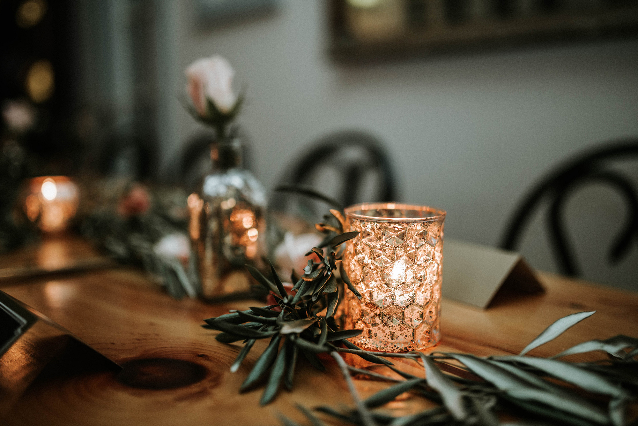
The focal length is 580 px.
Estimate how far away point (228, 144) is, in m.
0.48
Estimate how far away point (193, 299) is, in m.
0.48
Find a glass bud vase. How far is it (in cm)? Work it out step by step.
Position in the image: (226, 223)
Endpoints: (224, 294), (230, 140)
Size in the image = sqrt((230 - 224)**2 + (294 - 140)**2) = 154 px
Actual size ~ 12.7 cm
Depth = focal length * actual size / size in the image = 580 * 12.7 / 154 = 47.8 cm
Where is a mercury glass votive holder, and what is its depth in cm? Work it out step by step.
Position in the image: (394, 275)
Endpoints: (394, 202), (394, 350)
Size in the image = 350 - 202 = 148 px
Actual size ~ 9.3 cm
Depth = focal length * actual size / size in the image = 580 * 9.3 / 148 = 36.4 cm
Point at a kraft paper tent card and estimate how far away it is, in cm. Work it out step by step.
Position in the image: (484, 272)
Endpoints: (443, 269), (537, 280)
Size in the image = sqrt((537 - 443)**2 + (280 - 269)**2) = 95 px
Actual size ~ 7.7 cm
Depth = focal length * actual size / size in the image = 580 * 7.7 / 95 = 47.0 cm
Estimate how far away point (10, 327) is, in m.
0.35
